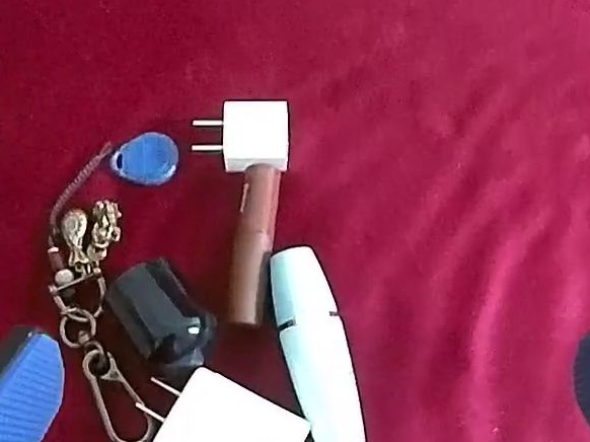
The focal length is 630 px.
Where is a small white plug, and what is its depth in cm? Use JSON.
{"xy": [251, 127], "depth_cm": 28.2}
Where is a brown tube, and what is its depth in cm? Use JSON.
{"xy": [257, 218], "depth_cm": 27.3}
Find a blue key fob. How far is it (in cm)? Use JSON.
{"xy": [150, 158], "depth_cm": 29.1}
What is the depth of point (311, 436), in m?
0.24
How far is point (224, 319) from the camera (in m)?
0.27
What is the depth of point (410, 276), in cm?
28.6
